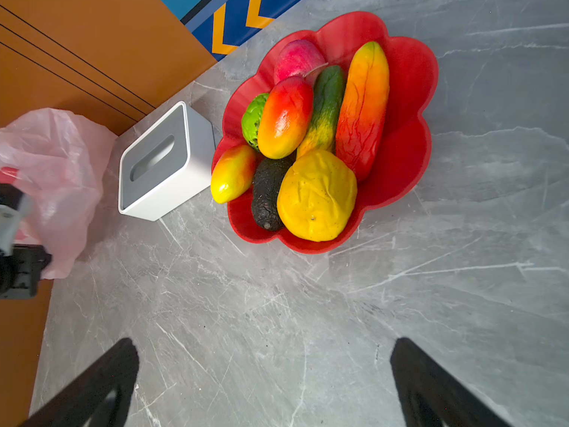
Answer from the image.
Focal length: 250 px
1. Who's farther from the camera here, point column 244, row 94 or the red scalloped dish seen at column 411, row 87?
point column 244, row 94
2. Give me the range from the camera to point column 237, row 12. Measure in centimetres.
42.1 centimetres
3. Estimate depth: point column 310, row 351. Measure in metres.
0.266 metres
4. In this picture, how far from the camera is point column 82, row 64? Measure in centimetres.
45.9 centimetres
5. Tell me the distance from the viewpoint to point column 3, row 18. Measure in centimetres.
36.8 centimetres
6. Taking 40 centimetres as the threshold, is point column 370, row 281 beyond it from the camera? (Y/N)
N
